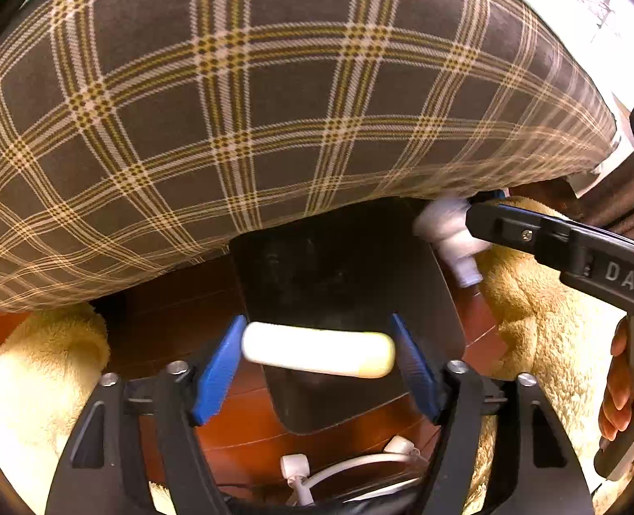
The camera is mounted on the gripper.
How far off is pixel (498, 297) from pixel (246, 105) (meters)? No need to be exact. 0.43
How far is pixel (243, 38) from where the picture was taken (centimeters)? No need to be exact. 4
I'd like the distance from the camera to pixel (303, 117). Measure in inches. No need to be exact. 3
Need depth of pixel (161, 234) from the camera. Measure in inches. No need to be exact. 4
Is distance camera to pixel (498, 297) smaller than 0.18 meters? No.
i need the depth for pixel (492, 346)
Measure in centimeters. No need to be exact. 45
